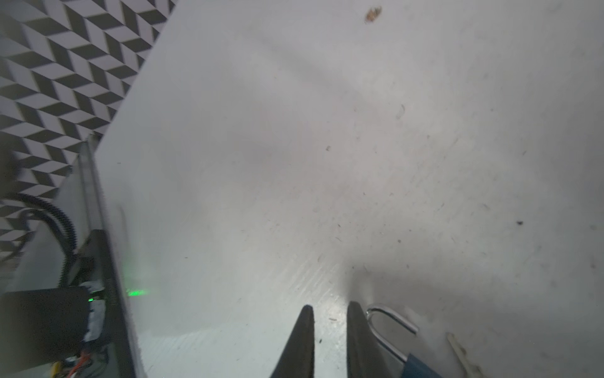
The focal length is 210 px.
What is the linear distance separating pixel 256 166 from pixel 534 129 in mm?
163

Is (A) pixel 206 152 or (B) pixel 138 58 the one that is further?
(B) pixel 138 58

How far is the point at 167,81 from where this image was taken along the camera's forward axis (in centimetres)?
26.3

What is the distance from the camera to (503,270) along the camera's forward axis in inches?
3.50

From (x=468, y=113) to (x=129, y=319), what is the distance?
313 millimetres

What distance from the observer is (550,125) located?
0.092m

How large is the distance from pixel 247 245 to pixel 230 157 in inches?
2.97

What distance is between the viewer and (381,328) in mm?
104

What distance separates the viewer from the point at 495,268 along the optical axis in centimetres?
9.0

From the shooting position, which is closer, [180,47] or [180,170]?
[180,170]

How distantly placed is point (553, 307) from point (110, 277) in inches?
13.62

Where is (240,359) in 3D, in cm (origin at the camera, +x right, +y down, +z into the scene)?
(-5.5, 9.6, 13.5)

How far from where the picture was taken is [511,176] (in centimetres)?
9.4

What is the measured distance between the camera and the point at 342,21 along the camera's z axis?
157 millimetres

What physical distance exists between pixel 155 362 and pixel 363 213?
0.202 m

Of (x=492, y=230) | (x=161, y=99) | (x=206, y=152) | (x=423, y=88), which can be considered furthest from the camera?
(x=161, y=99)

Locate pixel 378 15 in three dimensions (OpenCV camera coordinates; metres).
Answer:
(0.037, -0.120, 0.144)

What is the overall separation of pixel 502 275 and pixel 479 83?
3.51 inches

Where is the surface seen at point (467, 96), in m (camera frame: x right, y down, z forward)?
(0.074, -0.051, 0.109)

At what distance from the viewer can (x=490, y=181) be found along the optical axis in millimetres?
97

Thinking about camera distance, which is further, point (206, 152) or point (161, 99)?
point (161, 99)

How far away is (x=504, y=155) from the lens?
0.097 m

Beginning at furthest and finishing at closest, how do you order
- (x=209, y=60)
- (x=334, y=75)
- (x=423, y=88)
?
(x=209, y=60) > (x=334, y=75) > (x=423, y=88)
